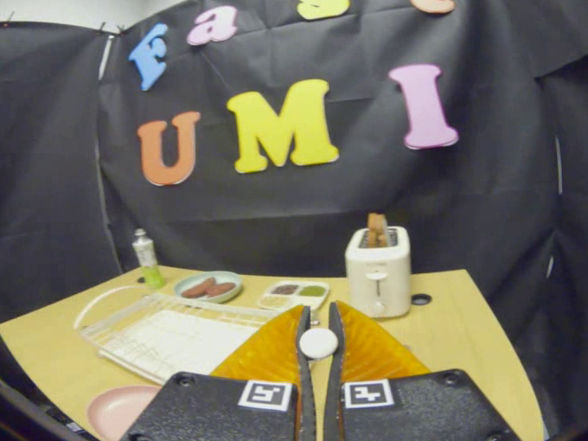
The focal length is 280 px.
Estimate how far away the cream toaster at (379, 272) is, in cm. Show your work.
Actual size ≈ 12.2 cm
Edge pixels: (346, 274), (410, 271)
Size in the image = sqrt((410 - 346)^2 + (274 - 271)^2) = 64 px
Depth = focal length * actual size / size in the image = 280 * 12.2 / 64 = 53.4 cm
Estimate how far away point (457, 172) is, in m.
0.76
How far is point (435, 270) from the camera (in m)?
0.81
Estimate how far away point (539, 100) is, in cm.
65.3
